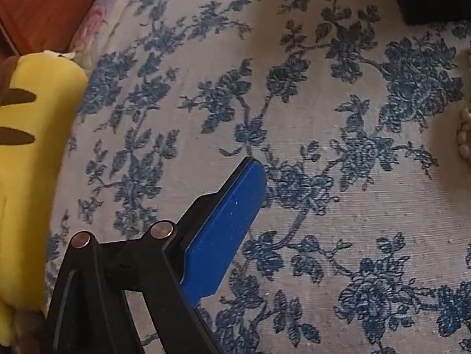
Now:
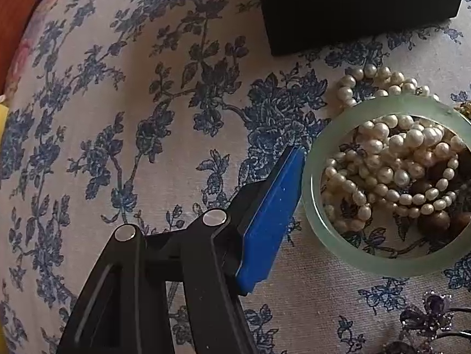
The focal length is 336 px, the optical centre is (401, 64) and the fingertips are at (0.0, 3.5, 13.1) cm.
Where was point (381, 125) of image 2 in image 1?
out of view
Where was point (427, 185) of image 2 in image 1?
out of view
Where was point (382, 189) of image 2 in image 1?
out of view
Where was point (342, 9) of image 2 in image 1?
out of view
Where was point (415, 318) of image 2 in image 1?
out of view
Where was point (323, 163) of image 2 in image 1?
[460, 109]
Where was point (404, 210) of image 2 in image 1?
out of view
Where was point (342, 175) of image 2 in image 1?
out of view
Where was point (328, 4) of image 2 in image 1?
out of view
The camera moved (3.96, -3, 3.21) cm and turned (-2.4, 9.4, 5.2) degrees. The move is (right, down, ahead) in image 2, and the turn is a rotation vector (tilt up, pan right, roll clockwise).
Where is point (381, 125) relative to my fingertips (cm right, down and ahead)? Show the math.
Match in image 1: out of view, so can't triangulate
Depth by eye ~ 15.1 cm
Right of the camera = (x - centre x) * depth / focal length = (381 - 401) * 15.1 / 336 = -0.9 cm
Down from the camera = (y - centre y) * depth / focal length = (125 - 64) * 15.1 / 336 = 2.7 cm
From the fingertips = (right, down, depth) - fingertips = (-0.9, 2.7, 15.1) - (0.0, 3.5, 13.1) = (-0.9, -0.8, 2.0) cm
Between the fingers? no
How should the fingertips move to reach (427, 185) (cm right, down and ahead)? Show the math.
Match in image 1: out of view, so can't triangulate
Depth by eye ~ 13.9 cm
Right of the camera ~ 1.1 cm
Down from the camera ~ 5.3 cm
From the fingertips = (right, down, depth) - fingertips = (1.1, 5.3, 13.9) - (0.0, 3.5, 13.1) = (1.1, 1.8, 0.8) cm
Between the fingers? no
